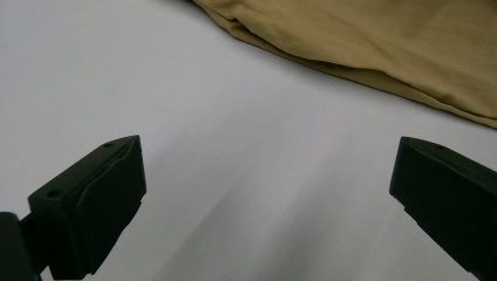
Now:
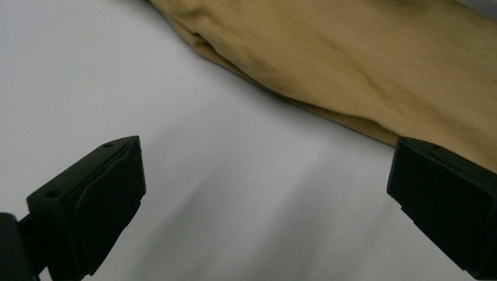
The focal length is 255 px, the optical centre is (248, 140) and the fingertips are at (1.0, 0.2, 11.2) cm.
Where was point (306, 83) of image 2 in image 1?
[325, 47]
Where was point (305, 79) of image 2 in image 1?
[324, 44]
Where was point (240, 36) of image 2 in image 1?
[269, 17]
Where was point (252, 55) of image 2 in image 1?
[280, 29]
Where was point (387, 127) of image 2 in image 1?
[393, 75]
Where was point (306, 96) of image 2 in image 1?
[325, 56]
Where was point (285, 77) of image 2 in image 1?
[307, 43]
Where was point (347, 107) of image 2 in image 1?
[359, 62]
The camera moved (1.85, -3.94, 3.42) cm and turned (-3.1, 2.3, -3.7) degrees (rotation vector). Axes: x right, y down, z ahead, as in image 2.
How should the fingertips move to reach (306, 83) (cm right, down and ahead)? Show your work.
In image 1: (325, 47)
Lens distortion: small
Corrected for the turn = (325, 47) rotated by (3.1, -2.3, 3.7) degrees = (322, 37)
Shift in y = 37 - 83 = -46 px
Pixels from centre = 37 - 140 = -103 px
Depth = (focal length * move down - pixels from centre * move ahead) / shift = (255 * (-3.94) - (-103) * 3.42) / (-46) = (-1004.7 - (-352.26)) / (-46) = -652.44 / (-46) = 14.2 cm
Right of the camera = (x - centre x) * depth / focal length = (306 - 248) * 14.2 / 255 = 3.2 cm
Down from the camera = (y - centre y) * depth / focal length = (83 - 140) * 14.2 / 255 = -3.2 cm
Offset = (right, down, depth) - fingertips = (3.2, -3.2, 14.2) - (1.0, 0.2, 11.2) = (2.2, -3.4, 3.0) cm
Would the fingertips close on that exact spot? no
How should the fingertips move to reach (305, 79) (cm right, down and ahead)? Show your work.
In image 1: (324, 44)
Lens distortion: small
Corrected for the turn = (324, 44) rotated by (3.1, -2.3, 3.7) degrees = (321, 34)
Shift in y = 34 - 79 = -45 px
Pixels from centre = 34 - 140 = -106 px
Depth = (focal length * move down - pixels from centre * move ahead) / shift = (255 * (-3.94) - (-106) * 3.42) / (-45) = (-1004.7 - (-362.52)) / (-45) = -642.18 / (-45) = 14.3 cm
Right of the camera = (x - centre x) * depth / focal length = (305 - 248) * 14.3 / 255 = 3.2 cm
Down from the camera = (y - centre y) * depth / focal length = (79 - 140) * 14.3 / 255 = -3.4 cm
Offset = (right, down, depth) - fingertips = (3.2, -3.4, 14.3) - (1.0, 0.2, 11.2) = (2.2, -3.6, 3.1) cm
Would the fingertips close on that exact spot? no
